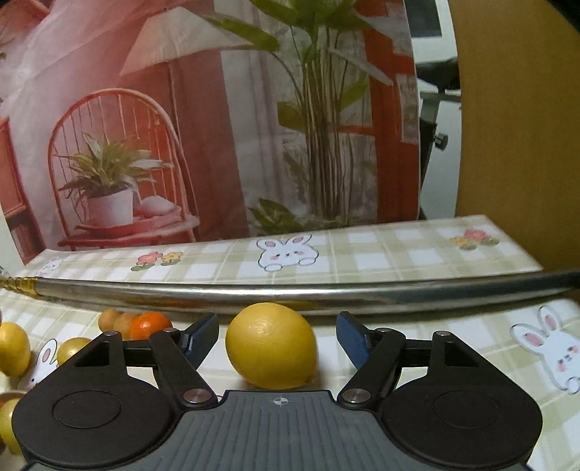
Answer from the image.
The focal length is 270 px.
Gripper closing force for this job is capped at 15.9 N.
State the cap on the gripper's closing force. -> The closing force is capped at 15.9 N.
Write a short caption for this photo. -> Robot gripper facing round fruit on a patterned tablecloth
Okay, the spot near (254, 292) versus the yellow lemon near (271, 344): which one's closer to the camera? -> the yellow lemon
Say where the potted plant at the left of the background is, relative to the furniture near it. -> The potted plant is on a red chair with a rounded back.
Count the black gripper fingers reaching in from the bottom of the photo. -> Two
